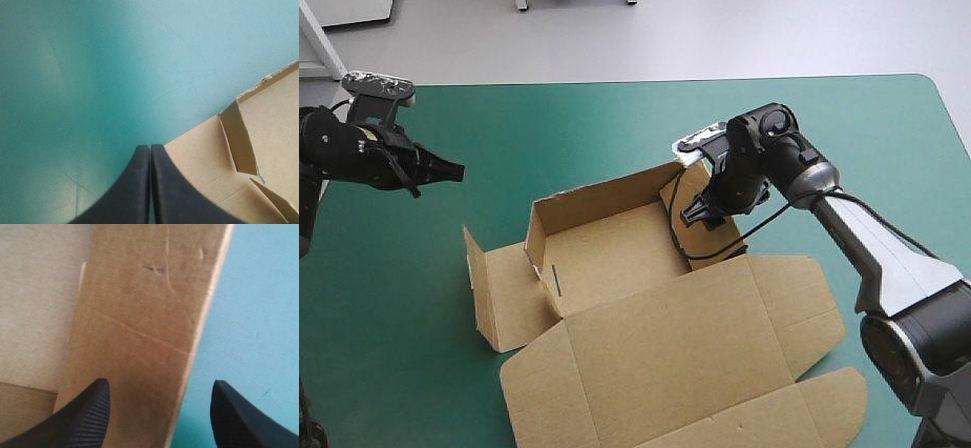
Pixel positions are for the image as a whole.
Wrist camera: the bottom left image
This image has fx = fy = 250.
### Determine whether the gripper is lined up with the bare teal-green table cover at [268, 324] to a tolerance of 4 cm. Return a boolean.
false

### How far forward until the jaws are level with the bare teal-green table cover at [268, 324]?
4.0 in

